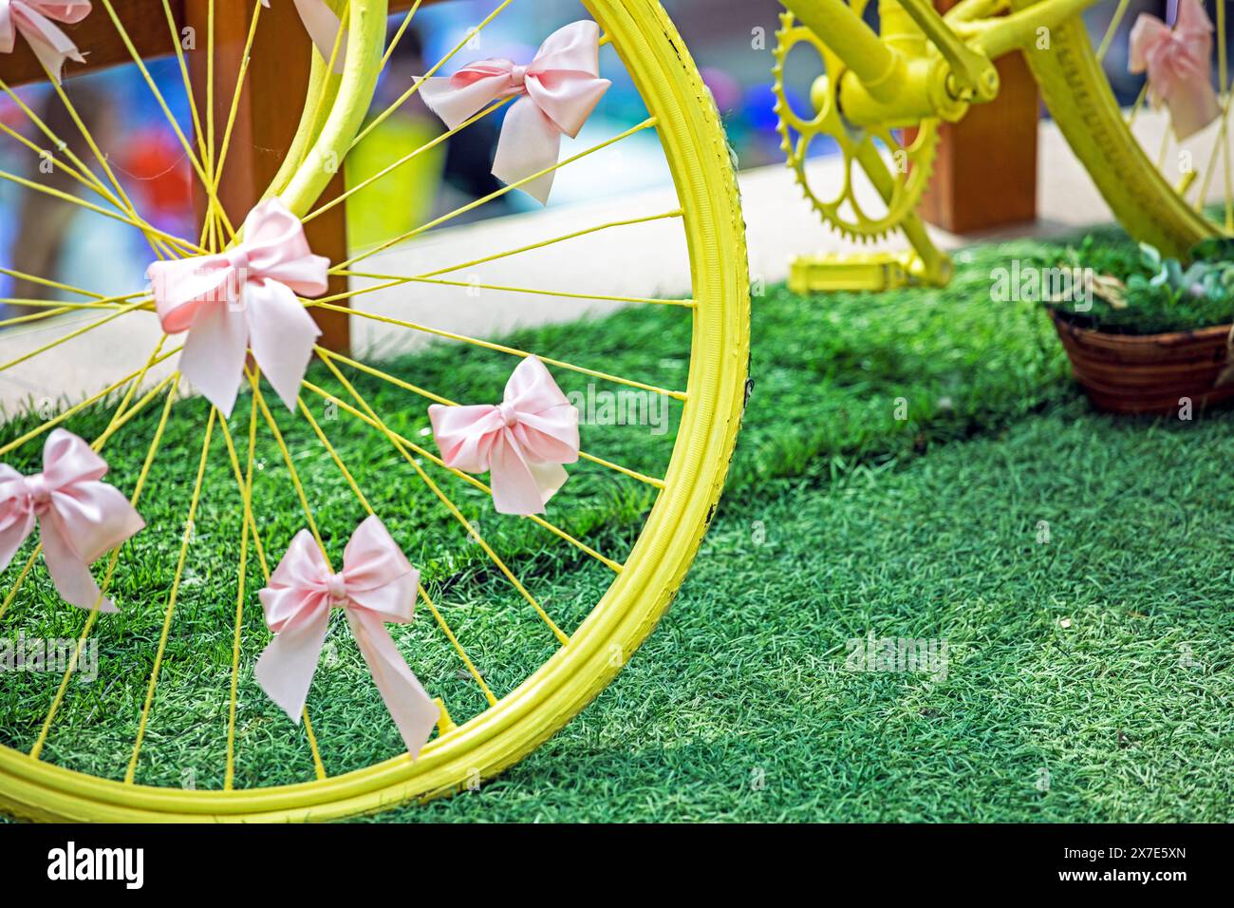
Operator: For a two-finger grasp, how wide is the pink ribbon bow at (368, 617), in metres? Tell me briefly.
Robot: 0.10 m
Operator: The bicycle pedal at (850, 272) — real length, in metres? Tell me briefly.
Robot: Around 0.10 m long.
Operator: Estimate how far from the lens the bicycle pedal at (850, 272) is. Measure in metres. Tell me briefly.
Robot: 1.73 m from the camera.
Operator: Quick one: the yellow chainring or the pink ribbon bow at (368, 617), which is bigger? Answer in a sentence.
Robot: That would be the yellow chainring.
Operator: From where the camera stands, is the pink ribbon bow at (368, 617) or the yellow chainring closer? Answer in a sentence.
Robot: The pink ribbon bow is the nearer one.
